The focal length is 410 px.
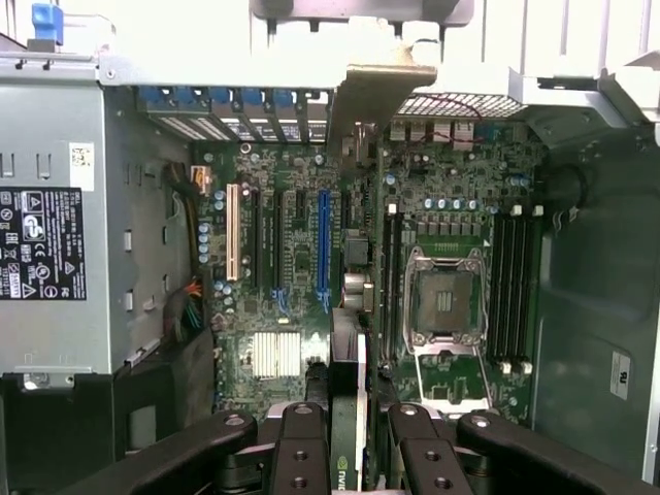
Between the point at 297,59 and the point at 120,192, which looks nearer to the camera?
the point at 297,59

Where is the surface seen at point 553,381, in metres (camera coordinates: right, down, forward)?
(0.200, 0.115, 0.360)

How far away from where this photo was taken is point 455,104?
0.283 meters

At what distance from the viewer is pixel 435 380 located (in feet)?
1.277

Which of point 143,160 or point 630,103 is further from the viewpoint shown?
point 143,160

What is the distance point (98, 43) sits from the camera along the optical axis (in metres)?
0.243

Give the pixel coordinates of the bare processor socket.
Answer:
(442, 299)

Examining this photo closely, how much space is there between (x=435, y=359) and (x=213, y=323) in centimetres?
21.1

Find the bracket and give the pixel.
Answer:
(376,88)

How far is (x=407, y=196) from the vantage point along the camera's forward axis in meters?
0.373

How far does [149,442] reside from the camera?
0.259 metres

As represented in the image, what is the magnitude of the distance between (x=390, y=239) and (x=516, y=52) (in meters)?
0.219

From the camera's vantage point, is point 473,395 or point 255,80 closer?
point 255,80

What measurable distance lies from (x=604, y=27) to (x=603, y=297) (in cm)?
27.4

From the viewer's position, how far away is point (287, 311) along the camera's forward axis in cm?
37.8

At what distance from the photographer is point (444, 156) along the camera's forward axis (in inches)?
14.63

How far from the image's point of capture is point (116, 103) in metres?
0.232

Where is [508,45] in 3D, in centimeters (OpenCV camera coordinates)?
(17.2, -19.8, 38.5)

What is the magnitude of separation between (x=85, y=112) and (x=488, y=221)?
32.7 cm
